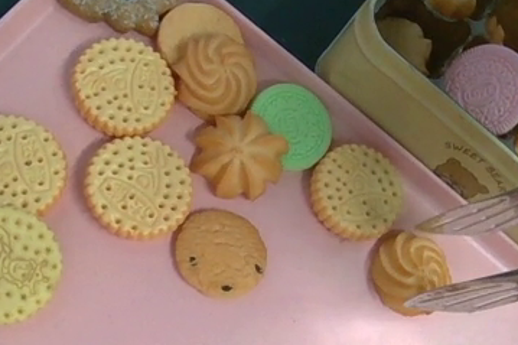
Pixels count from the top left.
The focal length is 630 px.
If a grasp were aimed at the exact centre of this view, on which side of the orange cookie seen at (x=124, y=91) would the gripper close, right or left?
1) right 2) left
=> 1) right
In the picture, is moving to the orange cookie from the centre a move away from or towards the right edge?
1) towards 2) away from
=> 2) away from
